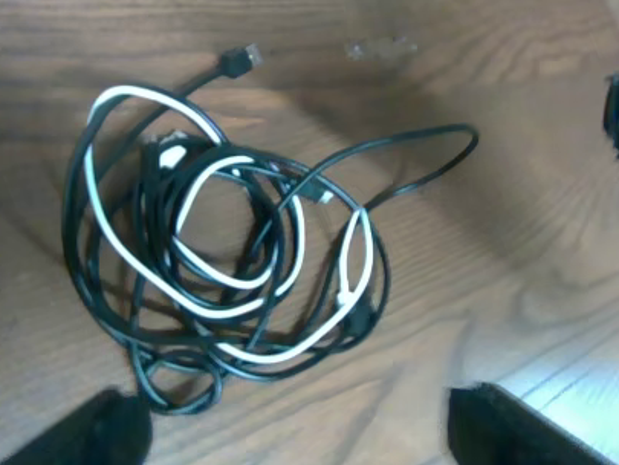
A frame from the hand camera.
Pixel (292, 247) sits 12.0in from the camera.
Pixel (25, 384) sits 8.3in from the camera.
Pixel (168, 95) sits 11.1in from the camera.
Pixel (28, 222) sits 9.1in from the camera.
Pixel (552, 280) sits 17.7in from the camera.
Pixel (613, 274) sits 20.3in from the camera.
